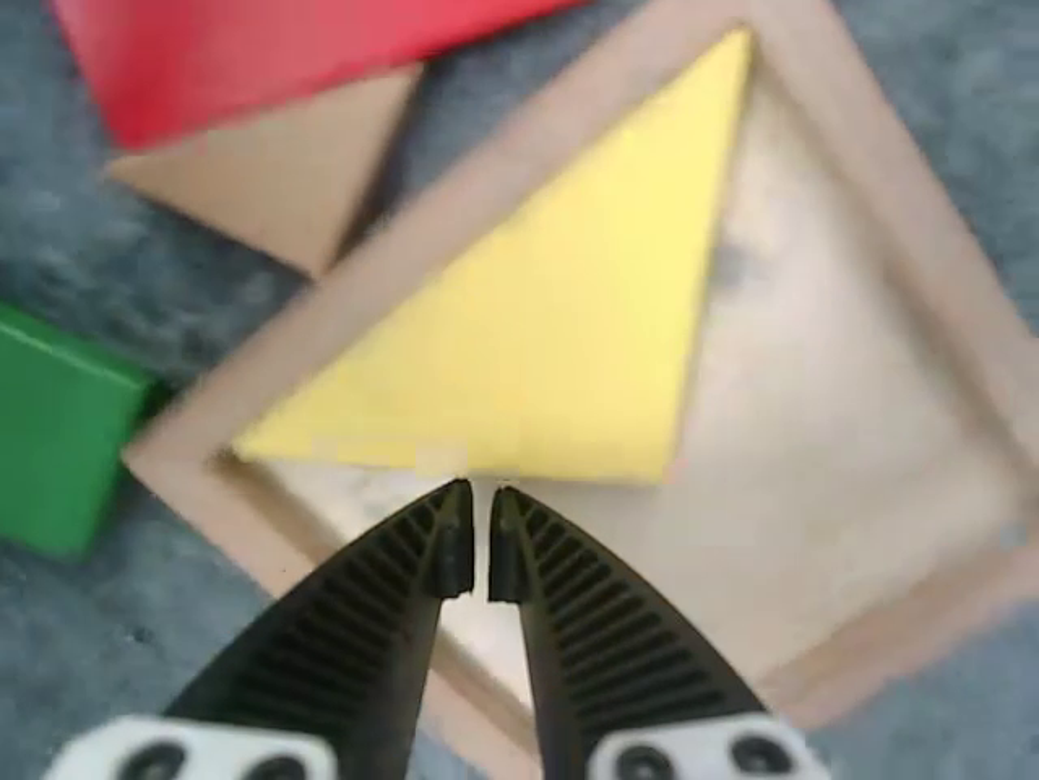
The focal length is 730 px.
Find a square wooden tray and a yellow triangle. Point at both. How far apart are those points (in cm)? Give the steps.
Square wooden tray: at (471, 186), depth: about 11.4 cm
Yellow triangle: at (554, 342), depth: about 12.1 cm
Difference across the image: about 2.7 cm
Depth difference = 12.1 - 11.4 = 0.7 cm
Straight-line distance = sqrt(difference across the image^2 + depth difference^2) = sqrt(2.7^2 + 0.7^2) = 2.8 cm
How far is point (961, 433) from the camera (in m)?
0.131
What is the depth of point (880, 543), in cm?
13.7
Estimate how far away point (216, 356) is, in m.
0.122
